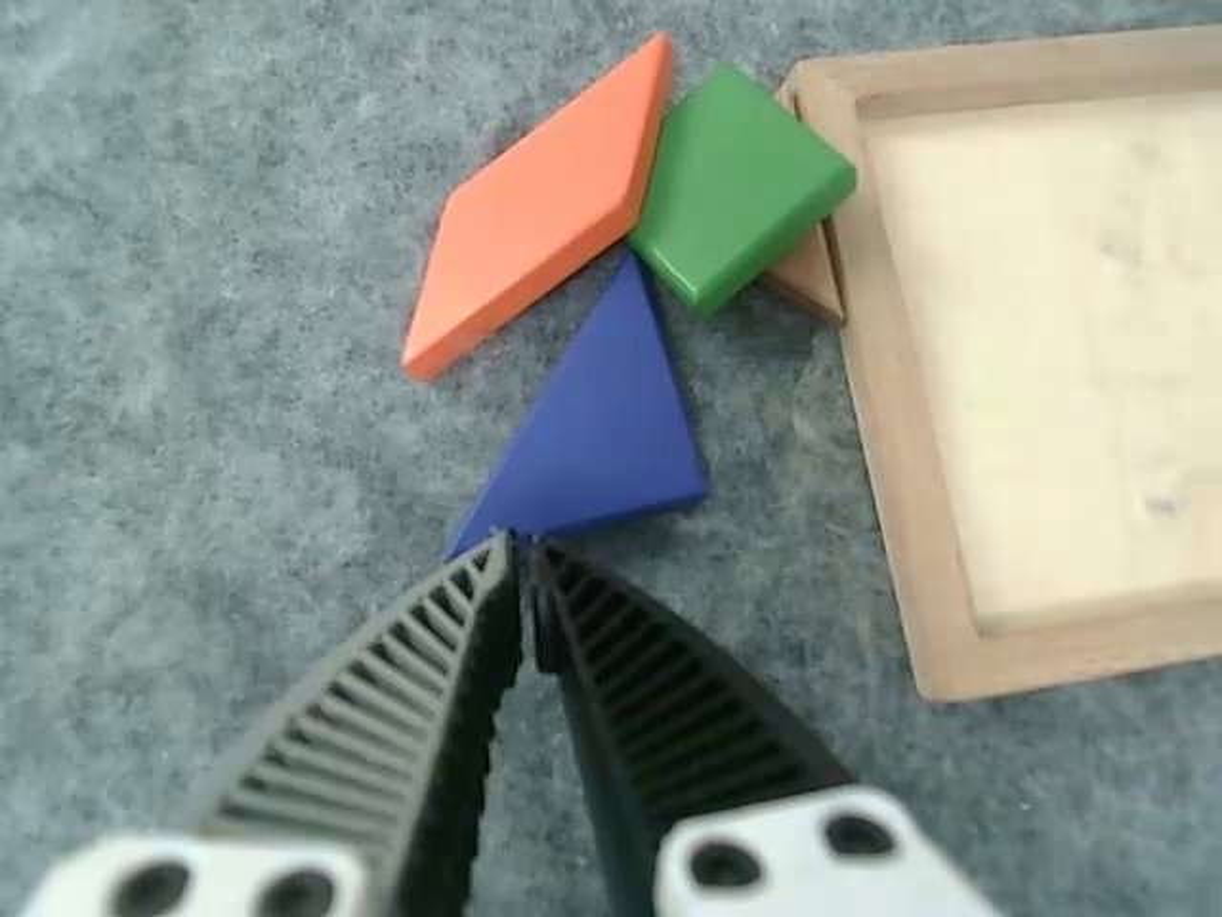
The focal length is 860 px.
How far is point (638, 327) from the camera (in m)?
0.15
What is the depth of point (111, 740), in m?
0.14
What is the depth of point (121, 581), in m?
0.15
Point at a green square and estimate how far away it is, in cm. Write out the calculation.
Pixel: (739, 182)
Edge pixels: (648, 263), (793, 117)
Size in the image = √((793 - 648)² + (263 - 117)²) = 206 px
Real size ≈ 3.5 cm
Distance = focal length · real size / size in the image = 860 · 3.5 / 206 = 14.6 cm
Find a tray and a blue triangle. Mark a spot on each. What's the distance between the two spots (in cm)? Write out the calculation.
Tray: at (900, 442), depth ≈ 15.3 cm
Blue triangle: at (602, 419), depth ≈ 14.7 cm
Offset in the image plane ≈ 5.3 cm
Depth offset = 15.3 - 14.7 = 0.6 cm
Total distance = √(offset in the image plane² + depth offset²) = √(5.3² + 0.6²) = 5.3 cm
